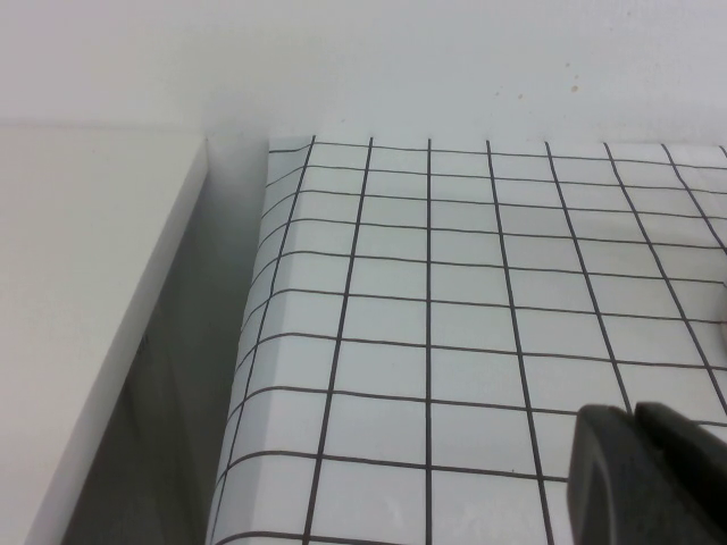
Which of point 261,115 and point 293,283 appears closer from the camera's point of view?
point 293,283

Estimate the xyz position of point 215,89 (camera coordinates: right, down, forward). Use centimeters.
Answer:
(-11.0, -14.8, 52.8)

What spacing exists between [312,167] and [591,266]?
207mm

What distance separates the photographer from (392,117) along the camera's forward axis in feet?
1.758

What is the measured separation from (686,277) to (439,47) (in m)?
0.237

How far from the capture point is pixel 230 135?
54.8cm

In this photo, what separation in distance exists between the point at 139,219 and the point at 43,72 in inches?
7.00

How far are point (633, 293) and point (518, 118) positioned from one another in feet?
0.653

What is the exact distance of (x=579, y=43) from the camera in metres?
0.502

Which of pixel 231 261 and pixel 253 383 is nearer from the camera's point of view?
pixel 253 383

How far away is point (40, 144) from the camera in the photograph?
50.8 centimetres

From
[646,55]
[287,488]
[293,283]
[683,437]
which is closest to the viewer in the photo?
[683,437]

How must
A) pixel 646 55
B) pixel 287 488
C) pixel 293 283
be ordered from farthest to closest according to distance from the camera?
pixel 646 55 > pixel 293 283 > pixel 287 488

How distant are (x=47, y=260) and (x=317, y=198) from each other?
0.560 ft

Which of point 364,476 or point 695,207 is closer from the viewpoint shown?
point 364,476

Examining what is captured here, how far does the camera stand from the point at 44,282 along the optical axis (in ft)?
1.231

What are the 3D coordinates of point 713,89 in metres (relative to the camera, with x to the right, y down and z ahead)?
(0.268, -0.146, 0.523)

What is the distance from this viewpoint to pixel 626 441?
0.096 metres

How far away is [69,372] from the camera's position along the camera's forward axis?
0.320 metres

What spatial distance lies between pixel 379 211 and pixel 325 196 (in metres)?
0.041

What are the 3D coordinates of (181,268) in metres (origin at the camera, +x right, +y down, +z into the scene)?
(-0.160, -0.012, 0.617)

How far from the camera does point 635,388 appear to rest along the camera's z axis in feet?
1.082

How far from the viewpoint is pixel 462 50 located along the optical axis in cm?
50.4
